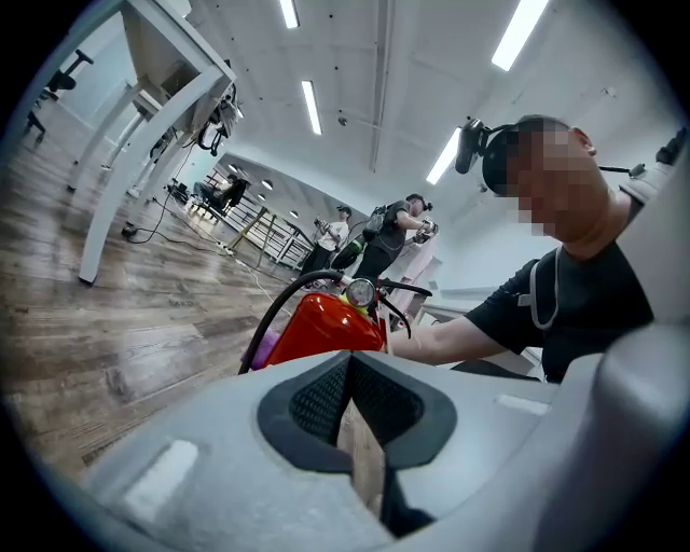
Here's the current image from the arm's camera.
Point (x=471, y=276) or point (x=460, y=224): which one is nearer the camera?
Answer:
point (x=471, y=276)
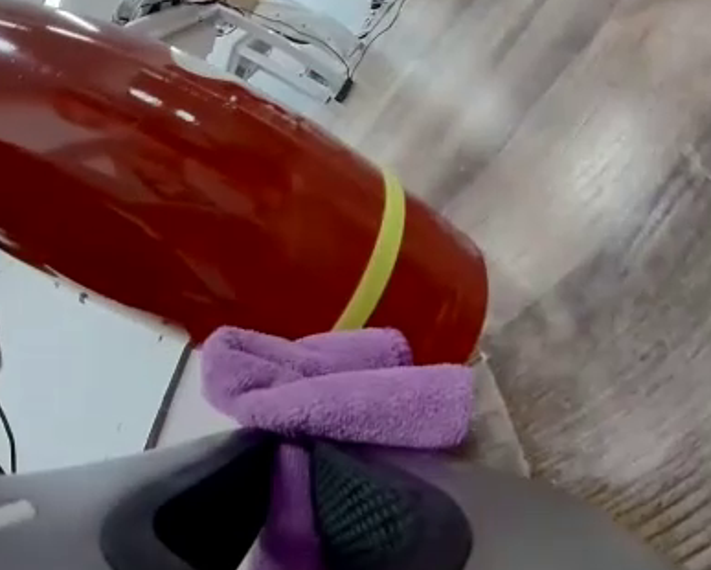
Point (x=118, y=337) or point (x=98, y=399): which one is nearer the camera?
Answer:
point (x=98, y=399)
